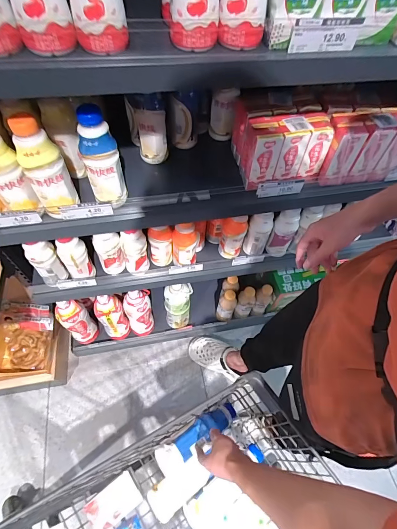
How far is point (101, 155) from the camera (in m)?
0.52
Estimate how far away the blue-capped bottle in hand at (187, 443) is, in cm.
65.9
